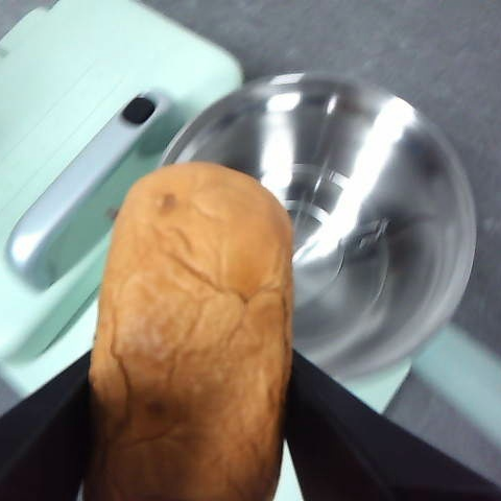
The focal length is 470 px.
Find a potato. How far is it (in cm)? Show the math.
Position in the image: (194, 334)
Edge pixels: (96, 329), (291, 338)
Size in pixels = √((291 − 96)² + (338 − 329)²) = 195 px
Real size ≈ 4.4 cm
Depth = focal length × real size ÷ size in pixels = 470 × 4.4 ÷ 195 = 10.6 cm
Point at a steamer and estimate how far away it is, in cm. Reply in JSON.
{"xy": [356, 219], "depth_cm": 26.0}
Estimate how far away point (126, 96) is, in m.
0.323
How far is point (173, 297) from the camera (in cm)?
9.9
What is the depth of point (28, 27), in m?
0.362
